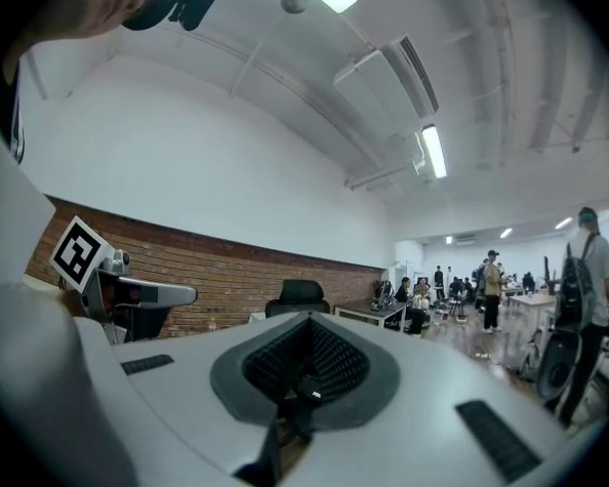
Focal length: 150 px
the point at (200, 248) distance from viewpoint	1.21 m
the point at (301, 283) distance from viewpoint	1.15 m
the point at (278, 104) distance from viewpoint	1.45 m
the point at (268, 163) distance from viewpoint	1.56 m
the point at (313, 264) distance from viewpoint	2.03 m
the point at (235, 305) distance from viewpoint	1.36 m
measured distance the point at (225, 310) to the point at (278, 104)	2.31 m
